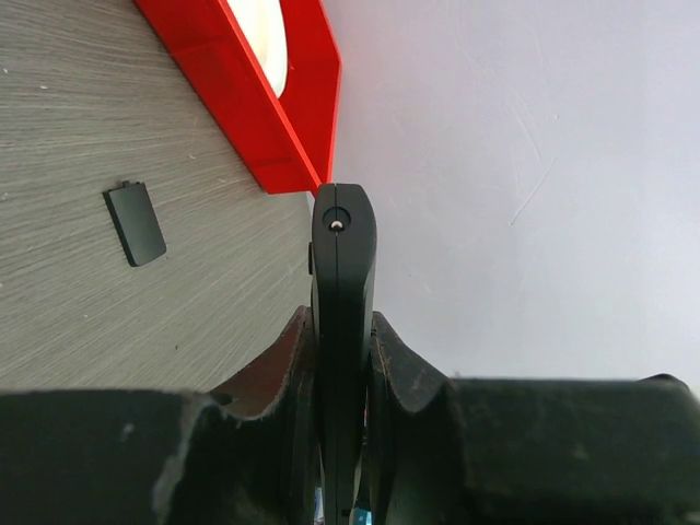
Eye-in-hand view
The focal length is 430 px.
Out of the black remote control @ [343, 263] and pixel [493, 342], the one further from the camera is pixel [493, 342].
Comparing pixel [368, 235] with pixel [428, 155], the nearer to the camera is pixel [368, 235].
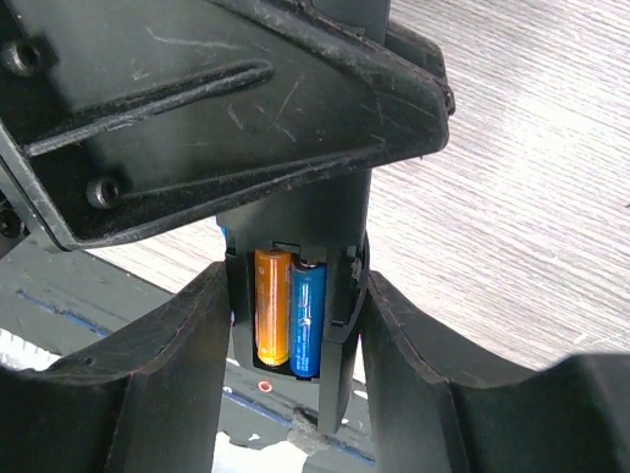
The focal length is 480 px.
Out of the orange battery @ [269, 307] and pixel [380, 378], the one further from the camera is the orange battery @ [269, 307].
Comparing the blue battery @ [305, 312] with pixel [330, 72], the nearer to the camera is pixel [330, 72].
